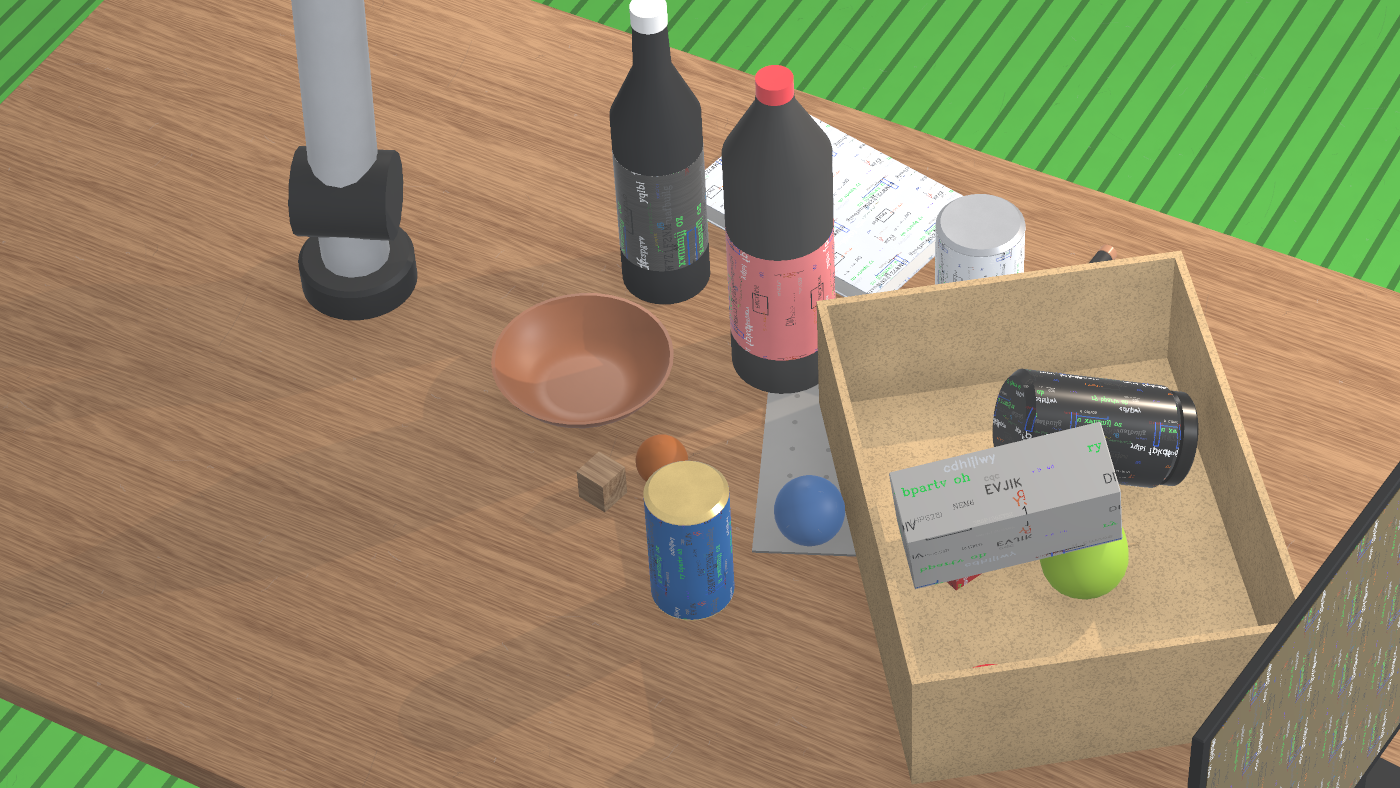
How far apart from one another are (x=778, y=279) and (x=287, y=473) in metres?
0.436

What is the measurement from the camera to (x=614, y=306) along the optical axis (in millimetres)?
2980

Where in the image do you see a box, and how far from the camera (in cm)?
(1007, 505), 264.5 cm

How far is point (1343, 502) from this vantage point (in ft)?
9.308

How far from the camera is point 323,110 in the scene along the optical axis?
2.899 meters

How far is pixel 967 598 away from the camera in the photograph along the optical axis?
277.8cm

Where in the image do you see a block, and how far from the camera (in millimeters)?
(601, 481), 2845 millimeters

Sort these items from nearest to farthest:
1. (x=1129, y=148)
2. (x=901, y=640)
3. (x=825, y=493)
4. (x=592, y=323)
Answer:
(x=901, y=640) → (x=825, y=493) → (x=592, y=323) → (x=1129, y=148)

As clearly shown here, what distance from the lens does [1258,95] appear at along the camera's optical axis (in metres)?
4.500

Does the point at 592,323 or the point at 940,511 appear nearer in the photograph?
the point at 940,511

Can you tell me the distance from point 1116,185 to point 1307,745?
7.035 ft

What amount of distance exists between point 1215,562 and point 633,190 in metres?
0.569

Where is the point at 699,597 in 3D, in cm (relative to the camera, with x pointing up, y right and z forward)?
(-15.9, 0.0, 275.7)

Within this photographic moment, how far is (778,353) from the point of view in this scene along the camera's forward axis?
290.7cm

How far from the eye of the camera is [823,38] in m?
4.611

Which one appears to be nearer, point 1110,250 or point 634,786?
point 634,786

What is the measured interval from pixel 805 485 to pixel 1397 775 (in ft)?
1.674

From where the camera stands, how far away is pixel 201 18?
130.19 inches

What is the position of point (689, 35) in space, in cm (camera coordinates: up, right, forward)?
(46.9, -1.4, 462.6)
